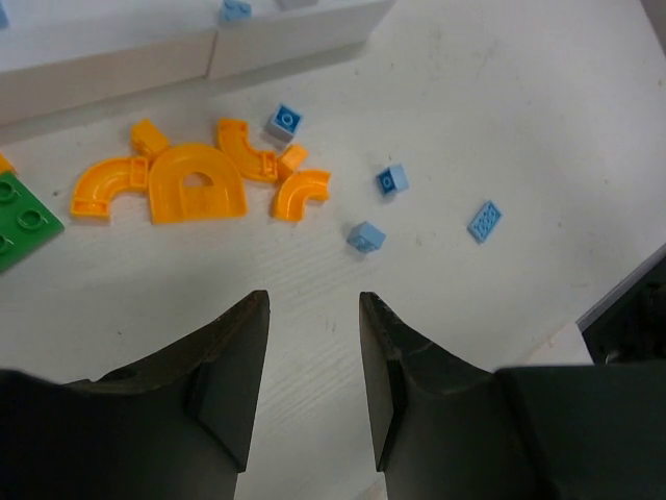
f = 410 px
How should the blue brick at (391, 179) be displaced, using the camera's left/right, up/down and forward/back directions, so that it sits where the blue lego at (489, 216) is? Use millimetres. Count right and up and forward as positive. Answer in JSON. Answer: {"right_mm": 79, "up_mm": -19, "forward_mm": 44}
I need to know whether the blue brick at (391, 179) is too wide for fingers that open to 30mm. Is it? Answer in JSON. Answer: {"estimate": false}
